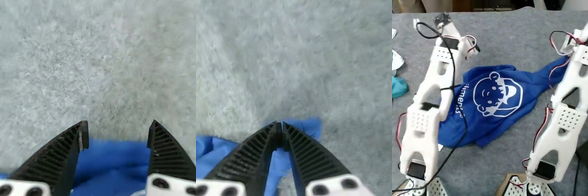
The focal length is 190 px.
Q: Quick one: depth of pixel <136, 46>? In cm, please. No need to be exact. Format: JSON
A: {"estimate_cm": 16}
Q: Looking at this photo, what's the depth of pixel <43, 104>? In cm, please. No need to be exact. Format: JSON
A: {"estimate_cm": 15}
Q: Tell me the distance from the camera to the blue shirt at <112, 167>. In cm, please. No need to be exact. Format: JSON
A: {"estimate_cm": 15}
